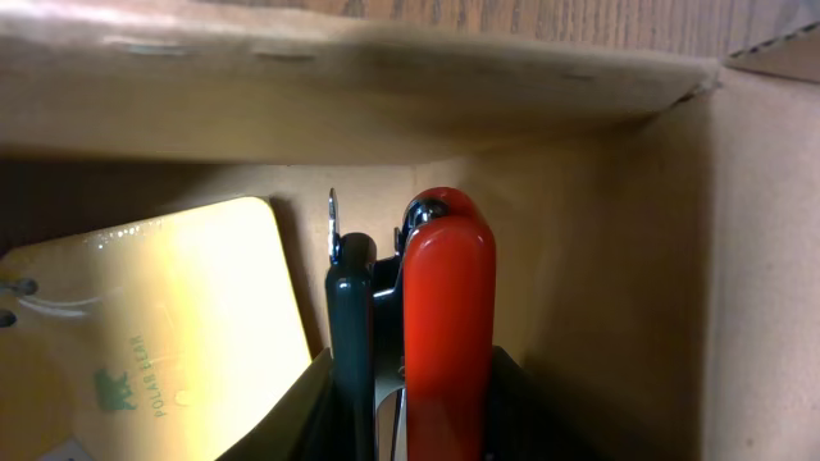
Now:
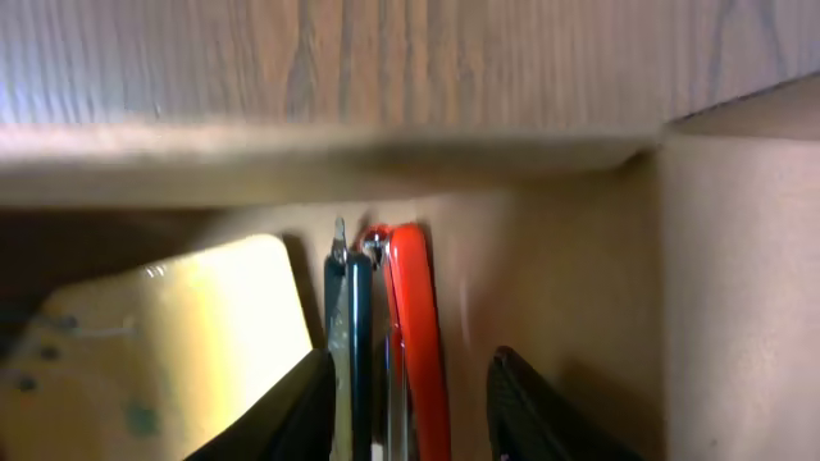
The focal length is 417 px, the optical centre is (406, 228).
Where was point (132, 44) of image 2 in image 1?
out of view
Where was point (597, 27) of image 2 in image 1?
[652, 23]
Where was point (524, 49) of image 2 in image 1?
[576, 34]
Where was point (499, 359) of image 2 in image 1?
on the gripper
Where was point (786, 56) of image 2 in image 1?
out of view
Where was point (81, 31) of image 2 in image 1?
out of view
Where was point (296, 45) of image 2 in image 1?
out of view
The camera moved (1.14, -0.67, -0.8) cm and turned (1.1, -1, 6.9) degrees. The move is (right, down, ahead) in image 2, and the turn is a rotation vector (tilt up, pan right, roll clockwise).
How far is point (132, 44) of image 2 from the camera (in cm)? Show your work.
In image 1: out of view, so can't triangulate
Estimated depth ~ 12.4 cm
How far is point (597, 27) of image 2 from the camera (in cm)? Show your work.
In image 1: (652, 23)
Lens distortion: small
Without the rotation = (652, 23) rotated by (-1.1, 1, -6.9) degrees = (633, 2)
Shift in x = 633 - 597 = 36 px
Pixels from centre = 633 - 406 = 227 px
Depth = (focal length * move right - pixels from centre * move ahead) / shift = (417 * 1.14 - 227 * (-0.8)) / 36 = (475.38 - (-181.6)) / 36 = 656.98 / 36 = 18.2 cm
